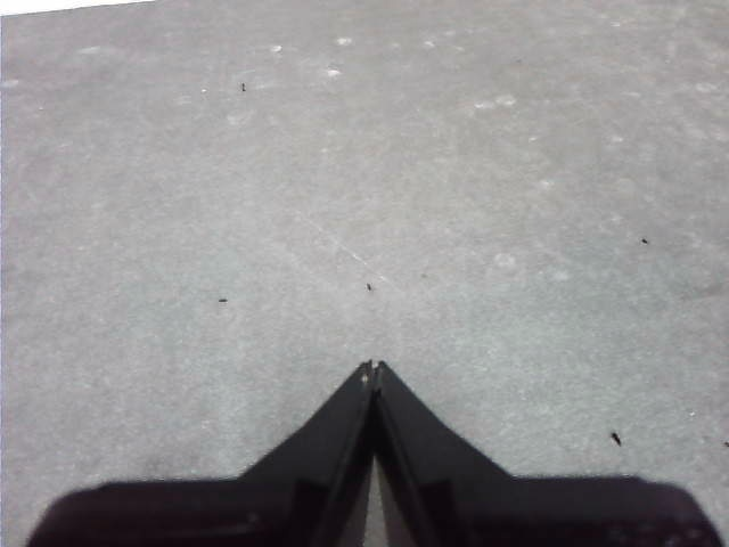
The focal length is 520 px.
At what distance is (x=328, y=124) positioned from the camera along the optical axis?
15.06 inches

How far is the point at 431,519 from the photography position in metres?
0.068

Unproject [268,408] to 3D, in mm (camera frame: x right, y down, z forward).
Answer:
(-42, 54, 210)

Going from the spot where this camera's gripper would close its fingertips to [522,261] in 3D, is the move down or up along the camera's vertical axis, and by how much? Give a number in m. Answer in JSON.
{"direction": "up", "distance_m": 0.034}

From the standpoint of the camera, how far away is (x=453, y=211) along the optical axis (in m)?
0.299

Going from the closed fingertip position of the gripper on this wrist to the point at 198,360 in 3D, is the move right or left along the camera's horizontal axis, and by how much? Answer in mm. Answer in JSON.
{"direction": "left", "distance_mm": 77}

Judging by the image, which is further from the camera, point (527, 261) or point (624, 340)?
point (527, 261)

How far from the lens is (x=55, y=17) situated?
1.942ft

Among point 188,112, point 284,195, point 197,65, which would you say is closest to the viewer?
point 284,195

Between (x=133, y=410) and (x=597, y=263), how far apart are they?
22.5cm

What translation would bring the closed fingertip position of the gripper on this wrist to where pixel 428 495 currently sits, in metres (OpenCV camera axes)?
(0.007, 0.002, -0.064)

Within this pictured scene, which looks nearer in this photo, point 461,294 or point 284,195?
point 461,294

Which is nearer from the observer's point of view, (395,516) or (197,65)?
(395,516)

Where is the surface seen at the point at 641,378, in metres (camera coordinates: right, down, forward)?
(0.110, 0.043, 0.213)

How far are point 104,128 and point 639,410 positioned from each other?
0.395 m

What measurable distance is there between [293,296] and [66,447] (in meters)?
0.111

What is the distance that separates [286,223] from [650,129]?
256mm

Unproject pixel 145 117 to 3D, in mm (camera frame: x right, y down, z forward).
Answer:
(-176, -121, 402)

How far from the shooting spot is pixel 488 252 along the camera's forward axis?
0.272m

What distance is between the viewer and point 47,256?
28.5cm

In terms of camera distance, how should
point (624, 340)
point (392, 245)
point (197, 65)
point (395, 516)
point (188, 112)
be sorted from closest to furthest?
point (395, 516)
point (624, 340)
point (392, 245)
point (188, 112)
point (197, 65)

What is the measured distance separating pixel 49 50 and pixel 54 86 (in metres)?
0.097

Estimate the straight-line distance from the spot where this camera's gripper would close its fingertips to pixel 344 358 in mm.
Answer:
95

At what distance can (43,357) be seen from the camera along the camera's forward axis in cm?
23.4

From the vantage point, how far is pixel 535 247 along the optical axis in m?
0.274

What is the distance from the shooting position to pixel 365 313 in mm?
245

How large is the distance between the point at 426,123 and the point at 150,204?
0.644 ft
